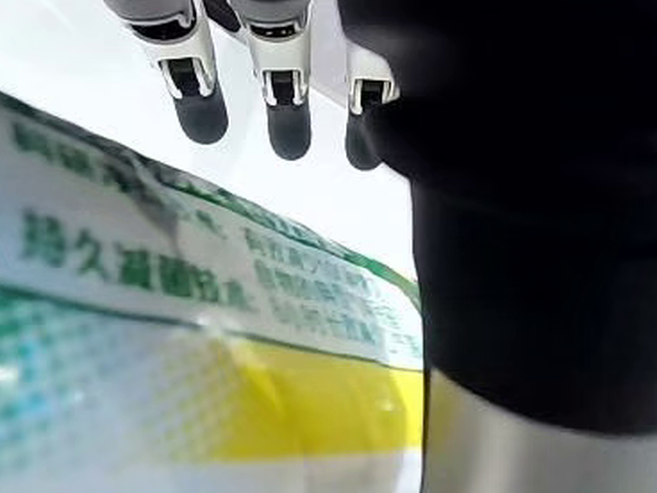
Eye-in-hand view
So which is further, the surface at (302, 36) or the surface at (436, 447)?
surface at (302, 36)
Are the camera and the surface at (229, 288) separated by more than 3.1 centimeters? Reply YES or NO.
YES.
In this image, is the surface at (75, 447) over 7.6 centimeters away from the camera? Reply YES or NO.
NO.
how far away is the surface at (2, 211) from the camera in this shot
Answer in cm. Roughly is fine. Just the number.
5
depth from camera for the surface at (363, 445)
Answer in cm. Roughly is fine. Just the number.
8
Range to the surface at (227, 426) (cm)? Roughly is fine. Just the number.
6
